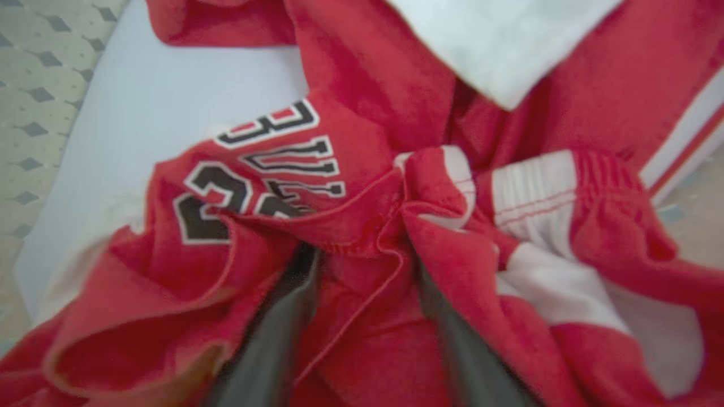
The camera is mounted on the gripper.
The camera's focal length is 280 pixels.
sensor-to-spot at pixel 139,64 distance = 140 millimetres
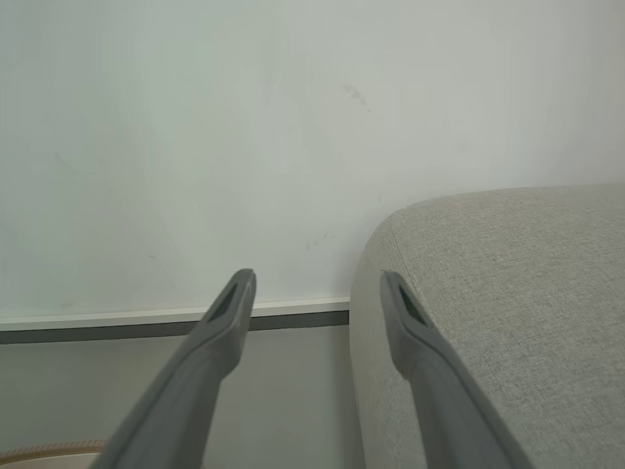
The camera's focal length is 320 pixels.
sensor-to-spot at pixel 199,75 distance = 411 millimetres
